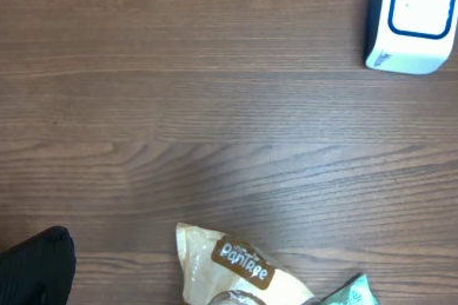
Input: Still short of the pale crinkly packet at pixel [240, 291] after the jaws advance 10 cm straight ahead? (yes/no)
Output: yes
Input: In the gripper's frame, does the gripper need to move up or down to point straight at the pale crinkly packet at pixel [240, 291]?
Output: It's down in the gripper's frame.
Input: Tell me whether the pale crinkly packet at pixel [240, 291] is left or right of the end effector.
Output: My answer: left.
